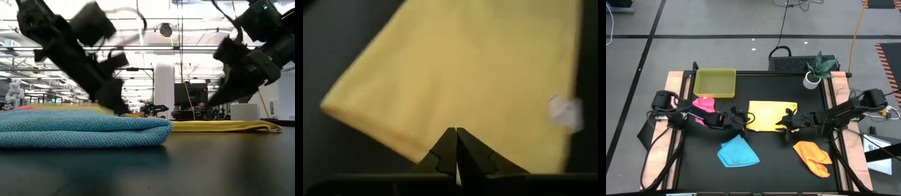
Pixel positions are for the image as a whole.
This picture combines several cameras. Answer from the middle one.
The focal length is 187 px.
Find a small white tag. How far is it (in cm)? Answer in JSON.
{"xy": [566, 111], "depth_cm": 14.0}
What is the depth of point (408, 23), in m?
0.20
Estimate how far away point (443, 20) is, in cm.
20.6
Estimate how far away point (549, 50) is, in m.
0.17
